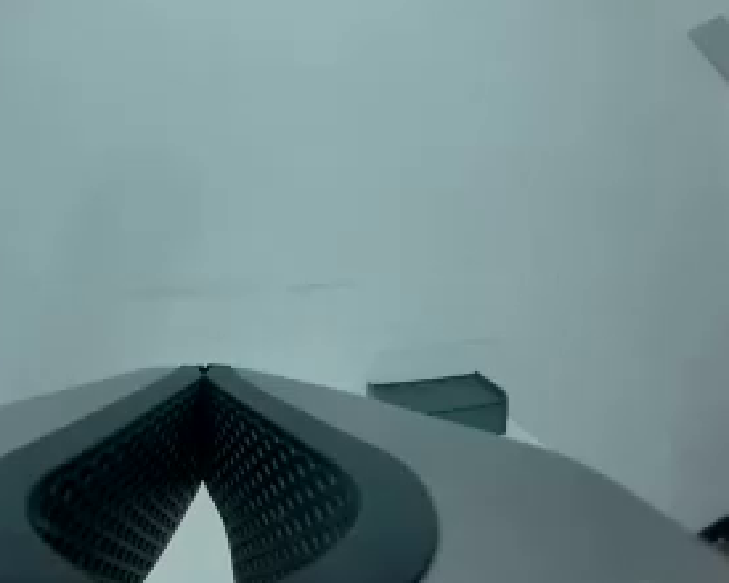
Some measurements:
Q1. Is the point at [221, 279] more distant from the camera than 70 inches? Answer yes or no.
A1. No

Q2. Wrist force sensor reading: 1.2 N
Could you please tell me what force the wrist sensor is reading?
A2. The wrist force sensor is reading 1.2 N.

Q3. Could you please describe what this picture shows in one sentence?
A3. A gripper with two dark, textured finger pads is seen up close in front of a pale, plain surface, with a small box-like object partly hidden behind it.

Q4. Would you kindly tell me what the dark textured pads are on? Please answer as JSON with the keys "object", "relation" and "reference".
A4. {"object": "dark textured pads", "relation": "on", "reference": "gripper"}

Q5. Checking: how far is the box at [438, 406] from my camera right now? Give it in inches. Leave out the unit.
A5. 30.7

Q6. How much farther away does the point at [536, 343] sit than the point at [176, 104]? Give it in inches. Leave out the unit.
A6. 8.5

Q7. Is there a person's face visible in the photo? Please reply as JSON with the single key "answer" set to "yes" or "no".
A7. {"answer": "no"}

